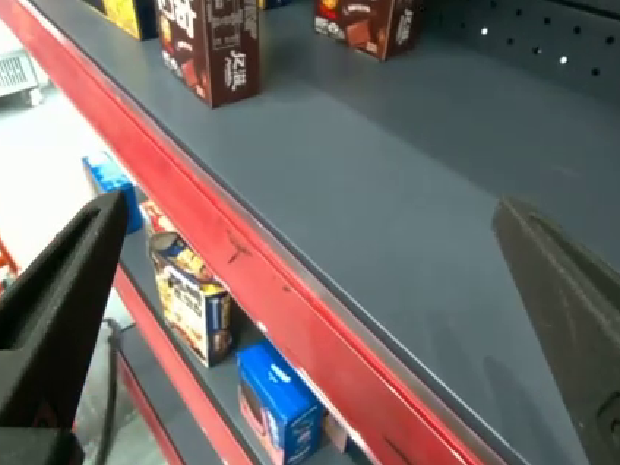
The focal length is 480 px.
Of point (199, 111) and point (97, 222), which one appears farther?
point (199, 111)

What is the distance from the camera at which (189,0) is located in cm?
31.4

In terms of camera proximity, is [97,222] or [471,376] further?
[471,376]

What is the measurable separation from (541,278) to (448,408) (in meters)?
0.126

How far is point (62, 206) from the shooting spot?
1442 mm

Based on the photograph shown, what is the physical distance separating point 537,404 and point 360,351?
7.8 cm

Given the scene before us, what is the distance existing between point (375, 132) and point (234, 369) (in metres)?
0.414

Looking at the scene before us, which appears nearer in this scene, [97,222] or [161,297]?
[97,222]

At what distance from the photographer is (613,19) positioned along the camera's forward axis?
0.368 m

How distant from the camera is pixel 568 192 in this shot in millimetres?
308

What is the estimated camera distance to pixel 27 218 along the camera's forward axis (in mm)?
1409

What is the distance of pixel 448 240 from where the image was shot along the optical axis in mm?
272

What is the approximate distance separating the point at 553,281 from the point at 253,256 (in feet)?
0.655

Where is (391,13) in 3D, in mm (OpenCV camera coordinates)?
(68, -186, 402)

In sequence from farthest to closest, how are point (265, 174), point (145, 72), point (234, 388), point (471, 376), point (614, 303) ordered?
point (234, 388) > point (145, 72) > point (265, 174) > point (471, 376) > point (614, 303)

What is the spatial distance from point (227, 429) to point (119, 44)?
45.5cm

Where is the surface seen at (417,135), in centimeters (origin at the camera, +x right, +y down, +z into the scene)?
(7.7, -7.0, 34.6)

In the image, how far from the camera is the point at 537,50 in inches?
16.58

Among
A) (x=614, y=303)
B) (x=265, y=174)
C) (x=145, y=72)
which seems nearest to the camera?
(x=614, y=303)

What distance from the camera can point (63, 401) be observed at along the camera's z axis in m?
0.083

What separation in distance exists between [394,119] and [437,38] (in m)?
0.166

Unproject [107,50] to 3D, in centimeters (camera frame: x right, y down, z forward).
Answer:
(-18.7, -16.8, 42.1)

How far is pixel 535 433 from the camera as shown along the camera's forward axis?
0.200m
